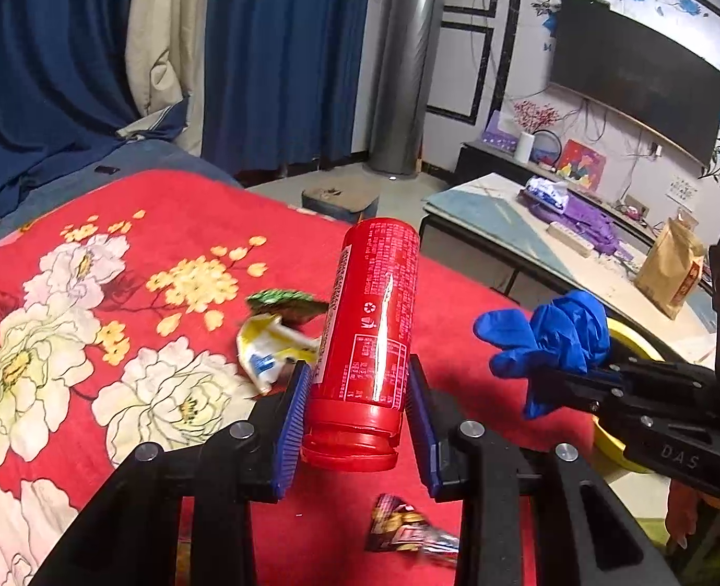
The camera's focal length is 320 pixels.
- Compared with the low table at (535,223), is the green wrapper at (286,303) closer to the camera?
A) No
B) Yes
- B
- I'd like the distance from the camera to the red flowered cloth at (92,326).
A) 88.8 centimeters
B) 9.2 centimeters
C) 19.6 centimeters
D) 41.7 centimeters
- C
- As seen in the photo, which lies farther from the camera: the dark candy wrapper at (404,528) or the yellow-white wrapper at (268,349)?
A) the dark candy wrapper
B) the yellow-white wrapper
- B
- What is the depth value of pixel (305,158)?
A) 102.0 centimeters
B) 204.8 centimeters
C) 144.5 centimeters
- B
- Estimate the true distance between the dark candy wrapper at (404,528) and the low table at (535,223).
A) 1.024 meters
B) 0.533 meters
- A
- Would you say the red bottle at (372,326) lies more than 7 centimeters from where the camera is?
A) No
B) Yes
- B
